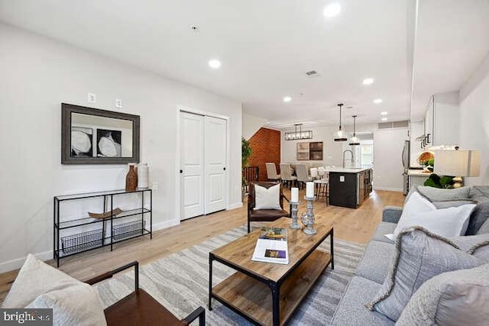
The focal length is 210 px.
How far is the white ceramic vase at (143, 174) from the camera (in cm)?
314.3
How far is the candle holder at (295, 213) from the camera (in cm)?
226.2
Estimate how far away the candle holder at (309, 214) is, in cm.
218.0
